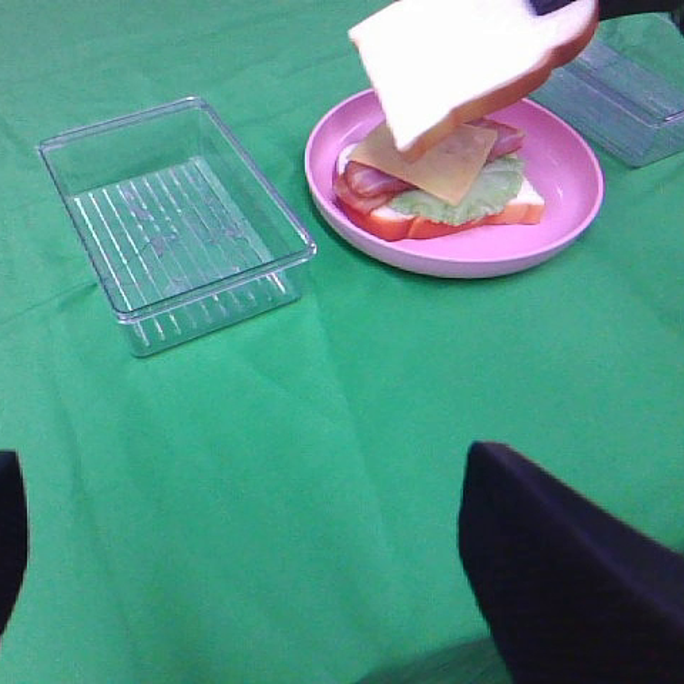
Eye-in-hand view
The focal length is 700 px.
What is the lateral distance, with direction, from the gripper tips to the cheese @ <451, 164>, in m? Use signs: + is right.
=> +0.153
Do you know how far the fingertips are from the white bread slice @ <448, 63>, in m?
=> 0.332
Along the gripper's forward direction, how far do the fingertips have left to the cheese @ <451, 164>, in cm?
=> 39.7
